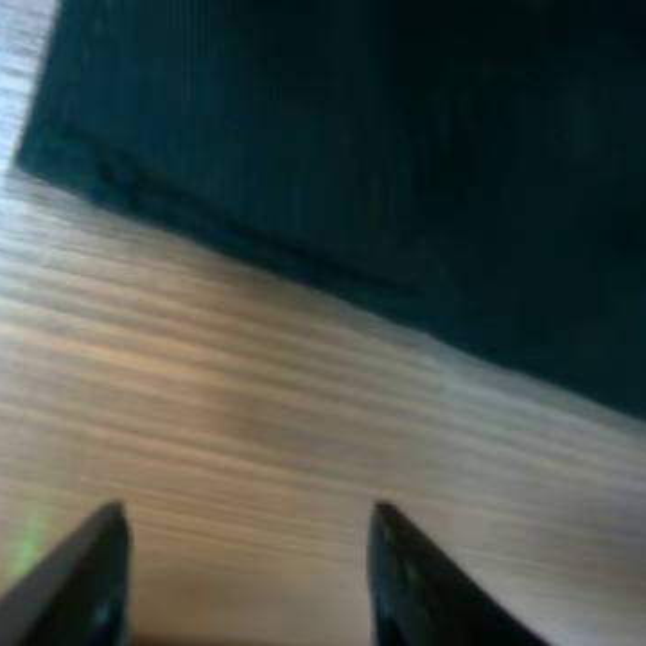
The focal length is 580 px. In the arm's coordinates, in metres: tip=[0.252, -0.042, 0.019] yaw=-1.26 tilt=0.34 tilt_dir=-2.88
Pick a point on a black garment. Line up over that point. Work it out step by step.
Black garment: at (526, 169)
Going straight down, the gripper lands at: (254, 371)
Offset right in the picture ≈ 0.038 m
Offset up in the picture ≈ 0.049 m
Picture right, in the arm's axes = (cos(yaw), sin(yaw)) = (cos(-1.26), sin(-1.26)) = (0.306, -0.952)
Picture up, in the arm's axes = (-sin(yaw), cos(yaw)) = (0.952, 0.306)
Move = offset right × picture right + offset up × picture up = 0.038 × (0.306, -0.952) + 0.049 × (0.952, 0.306) = (0.058, -0.021) m
Goal = tip + move = (0.252, -0.042) + (0.058, -0.021) = (0.310, -0.063) m
Length of the move = √(0.058² + (-0.021)²) = 0.062 m
Already lined up (within 0.02 m)? 0.062 ≥ 0.02, so no
